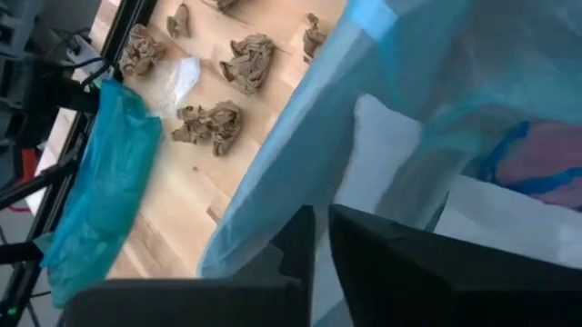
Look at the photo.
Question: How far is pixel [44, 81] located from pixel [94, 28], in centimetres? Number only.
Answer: 22.8

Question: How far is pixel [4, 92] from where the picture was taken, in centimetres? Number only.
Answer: 44.6

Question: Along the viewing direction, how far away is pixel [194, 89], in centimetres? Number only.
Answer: 46.3

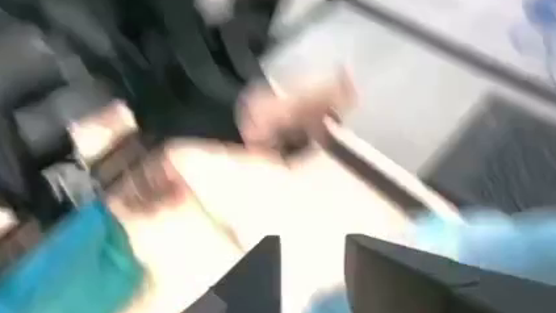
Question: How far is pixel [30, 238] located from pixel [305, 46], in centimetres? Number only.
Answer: 149.3

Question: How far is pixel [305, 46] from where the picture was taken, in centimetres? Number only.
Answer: 190.4

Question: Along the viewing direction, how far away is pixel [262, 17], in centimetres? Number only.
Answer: 28.3

